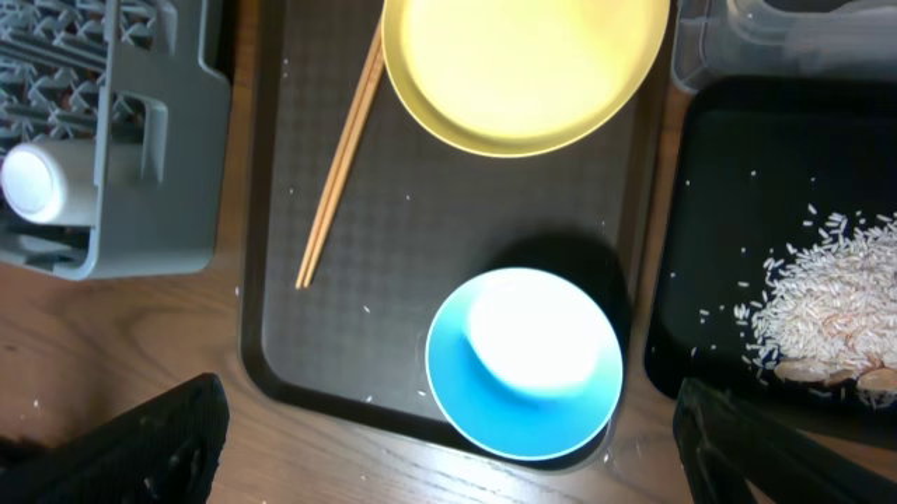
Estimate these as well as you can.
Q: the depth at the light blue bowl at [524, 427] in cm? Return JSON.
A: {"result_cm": 30.3}
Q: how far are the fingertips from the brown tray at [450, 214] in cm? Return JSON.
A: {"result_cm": 24.7}
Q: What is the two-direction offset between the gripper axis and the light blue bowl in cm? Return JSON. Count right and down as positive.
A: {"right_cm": 5.3, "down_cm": 16.2}
